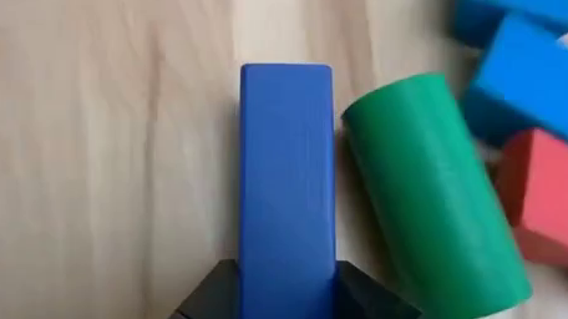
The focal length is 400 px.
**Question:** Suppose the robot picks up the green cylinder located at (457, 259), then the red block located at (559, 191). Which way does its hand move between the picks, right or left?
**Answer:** right

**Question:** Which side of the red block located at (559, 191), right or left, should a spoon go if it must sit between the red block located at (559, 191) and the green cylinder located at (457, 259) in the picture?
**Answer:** left

